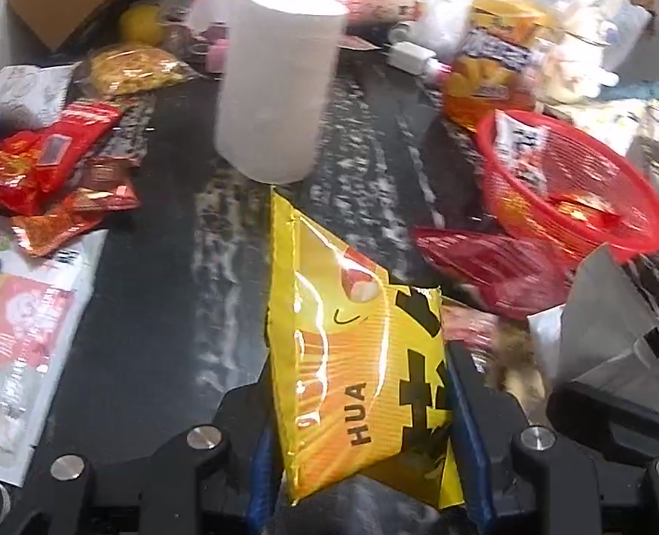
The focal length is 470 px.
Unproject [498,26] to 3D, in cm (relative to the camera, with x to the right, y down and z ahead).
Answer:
(15.6, -22.4, 37.0)

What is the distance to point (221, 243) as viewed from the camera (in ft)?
0.921

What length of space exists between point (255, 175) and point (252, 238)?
0.061 m

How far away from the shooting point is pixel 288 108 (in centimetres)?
29.1

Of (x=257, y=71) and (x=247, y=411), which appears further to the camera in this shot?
(x=257, y=71)

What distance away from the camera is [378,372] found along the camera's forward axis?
3.85 inches

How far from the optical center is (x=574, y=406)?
116 mm

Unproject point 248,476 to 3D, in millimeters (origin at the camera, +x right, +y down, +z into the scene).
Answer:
(-15, 37, 76)

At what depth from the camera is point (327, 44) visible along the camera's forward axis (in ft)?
0.870

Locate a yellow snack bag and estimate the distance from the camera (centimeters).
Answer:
(360, 363), 9.8 centimeters

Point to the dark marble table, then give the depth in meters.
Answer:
(188, 294), 0.249 meters

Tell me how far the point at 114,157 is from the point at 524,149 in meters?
0.325

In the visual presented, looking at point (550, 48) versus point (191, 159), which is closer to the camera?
point (191, 159)

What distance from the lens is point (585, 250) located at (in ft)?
0.907

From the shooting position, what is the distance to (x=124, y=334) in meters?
0.222

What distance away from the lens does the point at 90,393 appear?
0.641 ft

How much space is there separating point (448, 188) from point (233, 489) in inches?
13.12

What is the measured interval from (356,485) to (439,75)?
0.452 meters

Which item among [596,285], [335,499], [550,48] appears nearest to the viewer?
[596,285]
